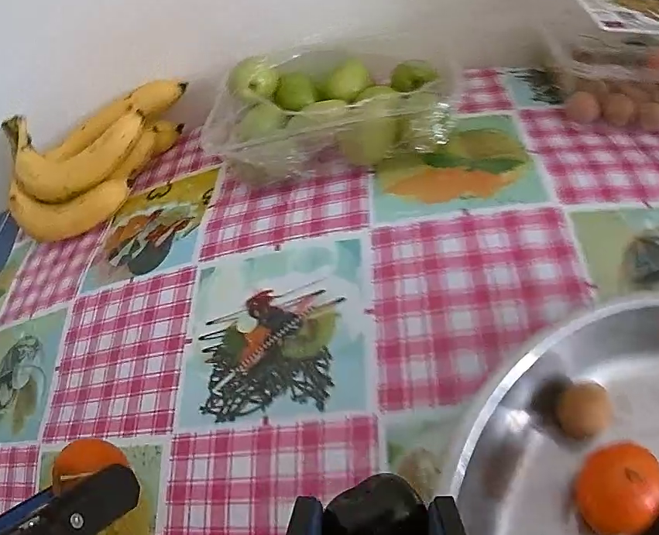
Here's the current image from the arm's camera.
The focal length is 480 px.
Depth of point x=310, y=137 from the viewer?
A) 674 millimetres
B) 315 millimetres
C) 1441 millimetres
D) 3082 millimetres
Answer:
B
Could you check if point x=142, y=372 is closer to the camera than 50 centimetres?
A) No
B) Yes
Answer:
B
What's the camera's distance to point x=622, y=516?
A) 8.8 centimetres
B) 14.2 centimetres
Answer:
B
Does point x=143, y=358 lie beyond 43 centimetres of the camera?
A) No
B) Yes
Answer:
A
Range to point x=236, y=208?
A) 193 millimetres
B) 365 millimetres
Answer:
B
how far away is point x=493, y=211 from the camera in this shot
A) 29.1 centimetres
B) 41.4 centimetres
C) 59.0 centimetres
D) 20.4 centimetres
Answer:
A
